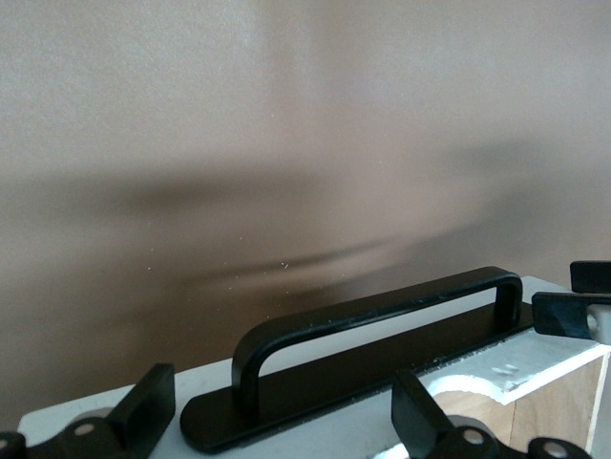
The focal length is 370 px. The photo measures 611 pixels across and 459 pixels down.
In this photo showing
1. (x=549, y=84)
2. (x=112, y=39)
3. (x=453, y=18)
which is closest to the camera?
(x=112, y=39)

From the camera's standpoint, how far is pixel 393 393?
0.144m

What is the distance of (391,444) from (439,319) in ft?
0.316

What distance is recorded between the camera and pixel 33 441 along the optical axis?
5.71 inches

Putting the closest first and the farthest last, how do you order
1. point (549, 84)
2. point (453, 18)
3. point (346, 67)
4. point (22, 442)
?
point (22, 442) → point (346, 67) → point (453, 18) → point (549, 84)

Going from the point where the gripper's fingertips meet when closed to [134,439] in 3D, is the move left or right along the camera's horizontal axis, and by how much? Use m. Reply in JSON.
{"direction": "left", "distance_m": 0.045}

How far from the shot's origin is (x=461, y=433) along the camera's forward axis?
0.100m

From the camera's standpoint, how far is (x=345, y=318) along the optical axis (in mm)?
174

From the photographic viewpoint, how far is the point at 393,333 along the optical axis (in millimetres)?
210

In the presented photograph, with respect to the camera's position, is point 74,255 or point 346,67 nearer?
point 74,255

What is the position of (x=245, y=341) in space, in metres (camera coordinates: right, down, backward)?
(-0.027, 0.046, -0.158)

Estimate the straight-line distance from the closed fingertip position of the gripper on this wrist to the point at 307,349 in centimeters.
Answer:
3.1

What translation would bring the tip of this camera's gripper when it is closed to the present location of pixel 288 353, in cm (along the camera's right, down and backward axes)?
(0.0, -0.1, -2.6)

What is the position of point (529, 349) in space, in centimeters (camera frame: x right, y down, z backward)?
(12.5, 6.5, -20.7)

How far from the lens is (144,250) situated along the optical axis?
26.0 centimetres

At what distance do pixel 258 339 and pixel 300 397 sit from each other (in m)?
0.033

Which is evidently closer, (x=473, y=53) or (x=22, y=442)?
(x=22, y=442)

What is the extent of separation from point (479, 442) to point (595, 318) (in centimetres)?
16.7

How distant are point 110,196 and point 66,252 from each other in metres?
0.045

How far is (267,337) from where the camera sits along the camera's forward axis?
156mm

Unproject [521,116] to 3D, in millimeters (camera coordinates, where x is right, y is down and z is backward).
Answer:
(239, -131, -411)

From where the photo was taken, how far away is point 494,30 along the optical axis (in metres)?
0.359

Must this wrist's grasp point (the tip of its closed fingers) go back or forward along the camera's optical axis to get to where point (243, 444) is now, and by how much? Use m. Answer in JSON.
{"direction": "back", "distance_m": 0.023}

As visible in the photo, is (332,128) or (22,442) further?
(332,128)

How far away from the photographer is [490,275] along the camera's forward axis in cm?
21.7

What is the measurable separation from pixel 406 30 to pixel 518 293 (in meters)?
0.230

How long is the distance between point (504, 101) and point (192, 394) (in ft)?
1.334
